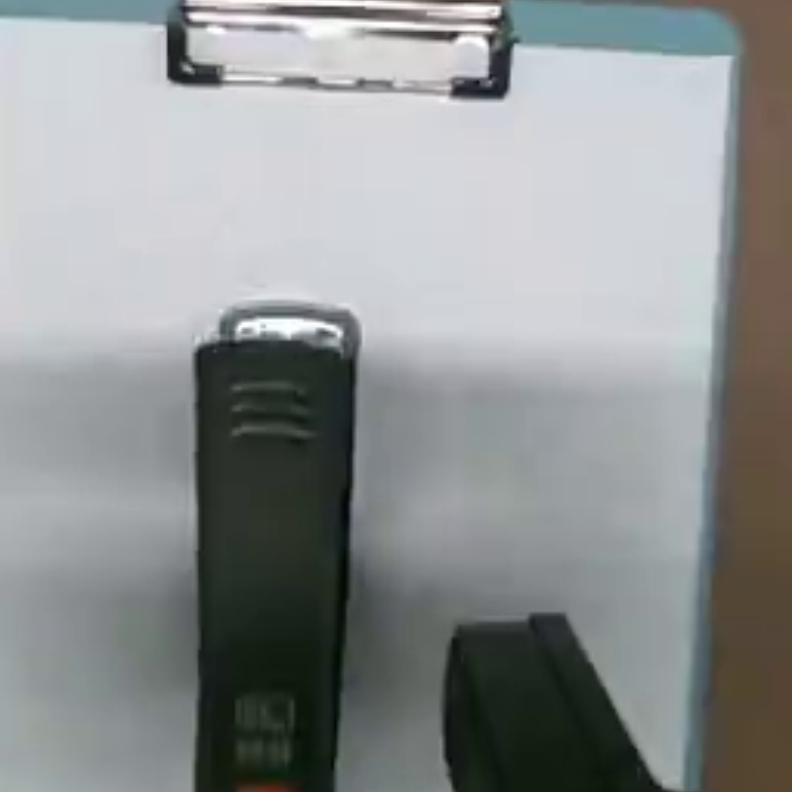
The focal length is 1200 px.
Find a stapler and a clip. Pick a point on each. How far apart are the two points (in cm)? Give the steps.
Stapler: pixel (276, 561), depth: about 27.1 cm
Clip: pixel (338, 47), depth: about 33.5 cm
Gap across the image: about 12.9 cm
Depth gap = 33.5 - 27.1 = 6.4 cm
Total distance = sqrt(gap across the image^2 + depth gap^2) = sqrt(12.9^2 + 6.4^2) = 14.4 cm
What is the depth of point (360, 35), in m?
0.334
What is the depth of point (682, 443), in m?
0.331
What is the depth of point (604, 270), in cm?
33.2
